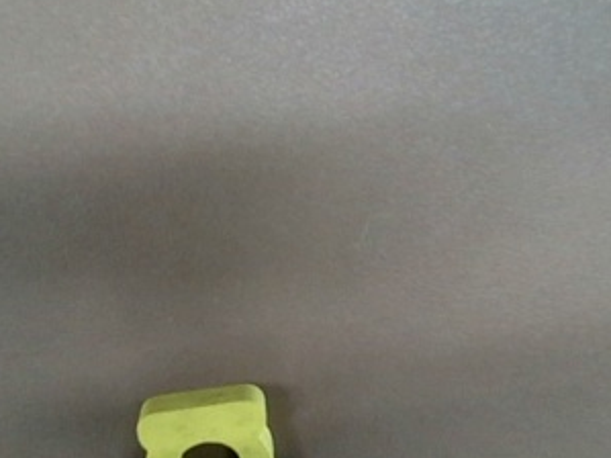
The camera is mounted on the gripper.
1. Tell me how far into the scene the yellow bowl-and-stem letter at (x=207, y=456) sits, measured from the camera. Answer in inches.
6.0
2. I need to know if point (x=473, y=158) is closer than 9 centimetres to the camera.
no
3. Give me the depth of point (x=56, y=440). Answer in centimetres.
15.2
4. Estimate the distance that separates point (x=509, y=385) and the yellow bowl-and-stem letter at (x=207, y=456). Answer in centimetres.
6.0
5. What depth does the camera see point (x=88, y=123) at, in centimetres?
14.0
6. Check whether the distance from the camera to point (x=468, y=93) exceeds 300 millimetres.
no
